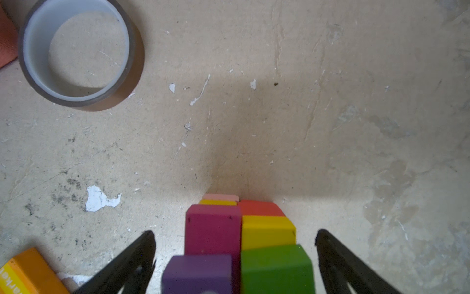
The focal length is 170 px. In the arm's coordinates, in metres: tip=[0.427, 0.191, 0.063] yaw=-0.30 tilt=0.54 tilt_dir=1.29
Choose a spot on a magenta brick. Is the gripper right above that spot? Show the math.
Magenta brick: at (213, 230)
Going straight down, the gripper lands at: (232, 240)
Offset right in the picture ≈ -0.010 m
Offset up in the picture ≈ 0.009 m
Picture right, in the arm's axes = (cos(yaw), sin(yaw)) = (cos(-0.30), sin(-0.30)) = (0.955, -0.296)
Picture up, in the arm's axes = (-sin(yaw), cos(yaw)) = (0.296, 0.955)
Move = offset right · picture right + offset up · picture up = -0.010 · (0.955, -0.296) + 0.009 · (0.296, 0.955) = (-0.007, 0.012) m
New position = tip + move = (0.427, 0.191) + (-0.007, 0.012) = (0.420, 0.203) m
Length of the move = √((-0.007)² + 0.012²) = 0.014 m
Lined up (within 0.02 m)? 0.014 < 0.02, so yes
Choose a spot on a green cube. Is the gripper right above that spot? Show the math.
Green cube: at (276, 268)
Going straight down, the gripper lands at: (232, 240)
Offset right in the picture ≈ 0.019 m
Offset up in the picture ≈ -0.001 m
Picture right, in the arm's axes = (cos(yaw), sin(yaw)) = (cos(-0.30), sin(-0.30)) = (0.955, -0.296)
Picture up, in the arm's axes = (-sin(yaw), cos(yaw)) = (0.296, 0.955)
Move = offset right · picture right + offset up · picture up = 0.019 · (0.955, -0.296) + (-0.001) · (0.296, 0.955) = (0.018, -0.007) m
New position = tip + move = (0.427, 0.191) + (0.018, -0.007) = (0.445, 0.184) m
Length of the move = √(0.018² + (-0.007)²) = 0.019 m
Lined up (within 0.02 m)? 0.019 < 0.02, so yes
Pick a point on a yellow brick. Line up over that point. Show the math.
Yellow brick: at (265, 231)
Going straight down, the gripper lands at: (232, 240)
Offset right in the picture ≈ 0.017 m
Offset up in the picture ≈ 0.008 m
Picture right, in the arm's axes = (cos(yaw), sin(yaw)) = (cos(-0.30), sin(-0.30)) = (0.955, -0.296)
Picture up, in the arm's axes = (-sin(yaw), cos(yaw)) = (0.296, 0.955)
Move = offset right · picture right + offset up · picture up = 0.017 · (0.955, -0.296) + 0.008 · (0.296, 0.955) = (0.019, 0.003) m
New position = tip + move = (0.427, 0.191) + (0.019, 0.003) = (0.446, 0.194) m
Length of the move = √(0.019² + 0.003²) = 0.019 m
Already lined up (within 0.02 m)? 0.019 < 0.02, so yes
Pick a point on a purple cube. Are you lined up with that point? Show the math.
Purple cube: at (193, 274)
Going straight down, the gripper lands at: (232, 240)
Offset right in the picture ≈ -0.017 m
Offset up in the picture ≈ -0.003 m
Picture right, in the arm's axes = (cos(yaw), sin(yaw)) = (cos(-0.30), sin(-0.30)) = (0.955, -0.296)
Picture up, in the arm's axes = (-sin(yaw), cos(yaw)) = (0.296, 0.955)
Move = offset right · picture right + offset up · picture up = -0.017 · (0.955, -0.296) + (-0.003) · (0.296, 0.955) = (-0.017, 0.002) m
New position = tip + move = (0.427, 0.191) + (-0.017, 0.002) = (0.410, 0.193) m
Length of the move = √((-0.017)² + 0.002²) = 0.017 m
Lined up (within 0.02 m)? 0.017 < 0.02, so yes
